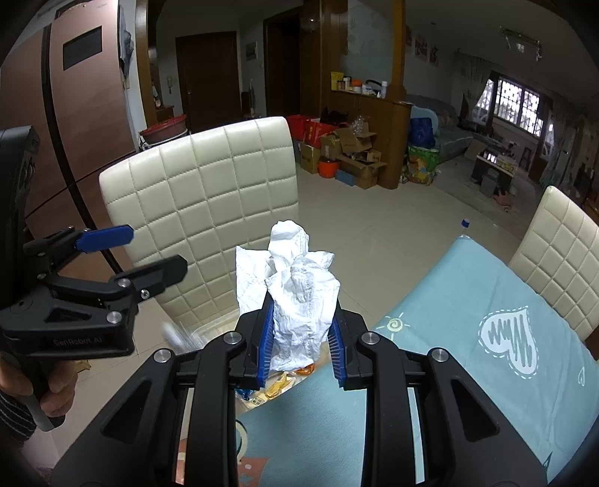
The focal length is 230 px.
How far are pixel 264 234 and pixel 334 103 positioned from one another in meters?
2.168

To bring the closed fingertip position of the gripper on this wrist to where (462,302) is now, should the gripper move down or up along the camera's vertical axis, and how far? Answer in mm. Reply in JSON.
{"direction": "down", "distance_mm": 67}

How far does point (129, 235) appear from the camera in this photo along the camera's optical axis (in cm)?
17.2

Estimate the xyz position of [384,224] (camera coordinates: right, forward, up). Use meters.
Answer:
(0.659, 1.700, 0.122)

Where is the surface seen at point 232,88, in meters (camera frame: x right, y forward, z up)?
(-1.154, 3.234, 2.604)

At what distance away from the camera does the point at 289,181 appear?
474 millimetres

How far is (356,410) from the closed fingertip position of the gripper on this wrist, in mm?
190

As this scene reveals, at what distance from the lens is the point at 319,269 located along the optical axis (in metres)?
0.104

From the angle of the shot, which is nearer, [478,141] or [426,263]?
[426,263]

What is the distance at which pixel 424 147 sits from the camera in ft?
6.896

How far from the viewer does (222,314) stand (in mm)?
595

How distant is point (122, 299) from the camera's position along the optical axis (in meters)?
0.083

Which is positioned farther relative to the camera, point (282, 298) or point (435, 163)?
point (435, 163)

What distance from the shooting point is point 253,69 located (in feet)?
9.424

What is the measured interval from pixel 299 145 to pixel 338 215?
3.535 ft

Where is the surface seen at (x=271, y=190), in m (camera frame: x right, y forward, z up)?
(-0.057, 0.468, 0.102)

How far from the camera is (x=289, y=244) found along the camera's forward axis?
132 millimetres

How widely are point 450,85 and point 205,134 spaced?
5768 millimetres

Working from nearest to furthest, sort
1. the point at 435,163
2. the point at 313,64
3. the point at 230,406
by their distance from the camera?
the point at 230,406 < the point at 313,64 < the point at 435,163

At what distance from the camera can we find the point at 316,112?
7.276ft

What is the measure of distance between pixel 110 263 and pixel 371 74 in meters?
2.696

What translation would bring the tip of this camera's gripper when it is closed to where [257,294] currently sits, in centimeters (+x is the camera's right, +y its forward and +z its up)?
(-2.5, 0.2, 0.5)

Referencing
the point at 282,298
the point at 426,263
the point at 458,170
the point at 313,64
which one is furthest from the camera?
the point at 458,170

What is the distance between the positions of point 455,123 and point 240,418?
18.543 ft

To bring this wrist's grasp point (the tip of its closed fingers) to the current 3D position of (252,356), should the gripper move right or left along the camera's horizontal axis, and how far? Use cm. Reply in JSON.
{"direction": "left", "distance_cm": 1.7}

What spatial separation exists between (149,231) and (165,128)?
1142 millimetres

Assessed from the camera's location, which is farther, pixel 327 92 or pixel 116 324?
pixel 327 92
